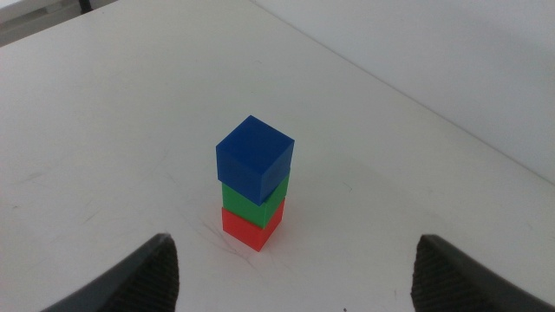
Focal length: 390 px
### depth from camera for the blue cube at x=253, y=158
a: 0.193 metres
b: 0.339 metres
b

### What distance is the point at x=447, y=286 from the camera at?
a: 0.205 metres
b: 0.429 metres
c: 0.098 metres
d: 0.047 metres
c

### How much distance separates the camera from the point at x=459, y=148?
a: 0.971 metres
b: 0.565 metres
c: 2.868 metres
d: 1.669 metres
b

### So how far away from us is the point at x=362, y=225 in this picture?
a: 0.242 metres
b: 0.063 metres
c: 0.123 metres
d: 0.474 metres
d

